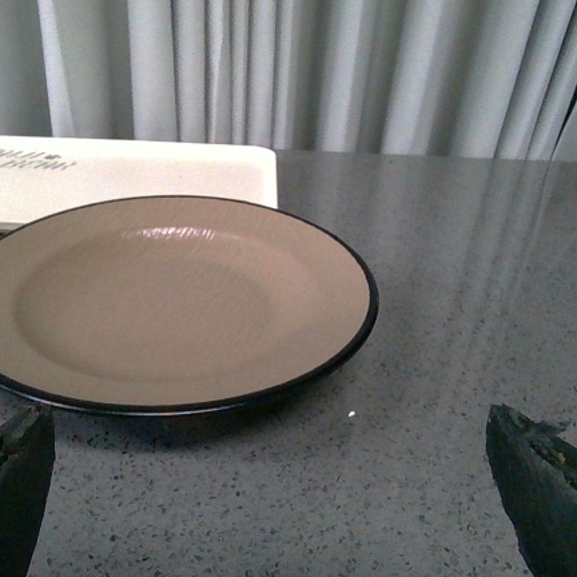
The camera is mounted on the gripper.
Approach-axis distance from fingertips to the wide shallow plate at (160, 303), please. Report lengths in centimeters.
Approx. 20.7 cm.
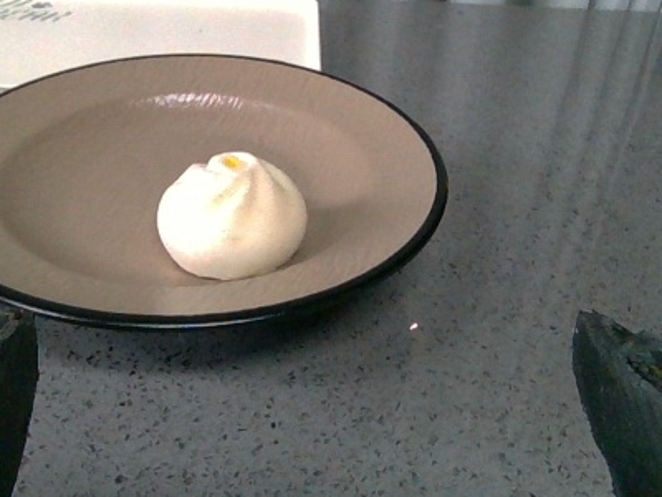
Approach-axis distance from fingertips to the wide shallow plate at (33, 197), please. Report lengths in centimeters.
Approx. 18.1 cm.
